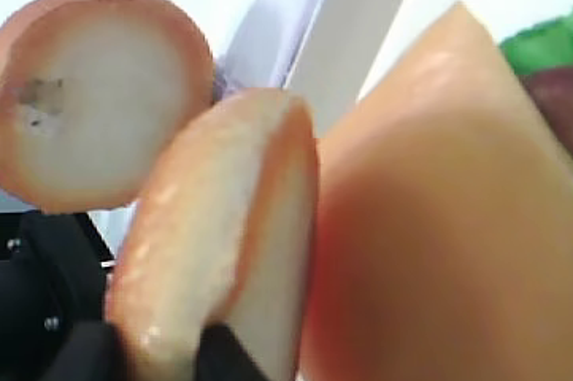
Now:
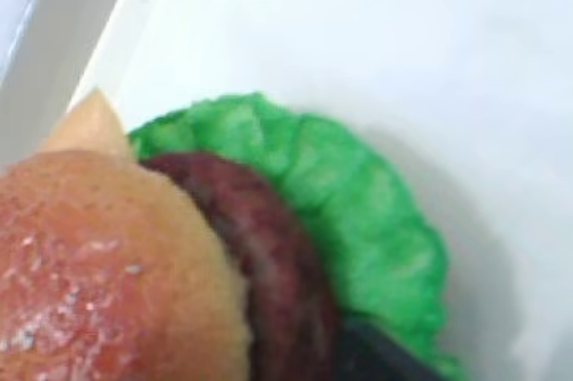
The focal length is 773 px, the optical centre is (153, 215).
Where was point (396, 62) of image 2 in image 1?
out of view
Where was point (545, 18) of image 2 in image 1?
out of view
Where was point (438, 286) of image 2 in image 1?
out of view
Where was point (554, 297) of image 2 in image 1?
out of view
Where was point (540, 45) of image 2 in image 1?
out of view
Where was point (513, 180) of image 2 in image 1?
out of view
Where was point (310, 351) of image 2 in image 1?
out of view
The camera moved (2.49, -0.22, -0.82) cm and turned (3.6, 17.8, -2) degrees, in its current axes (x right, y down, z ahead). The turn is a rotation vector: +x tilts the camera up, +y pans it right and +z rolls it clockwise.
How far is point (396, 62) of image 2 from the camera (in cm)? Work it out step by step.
Match in image 1: out of view, so can't triangulate
Depth ~ 18.0 cm
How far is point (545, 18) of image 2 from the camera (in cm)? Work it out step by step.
Match in image 1: out of view, so can't triangulate
Depth ~ 15.8 cm
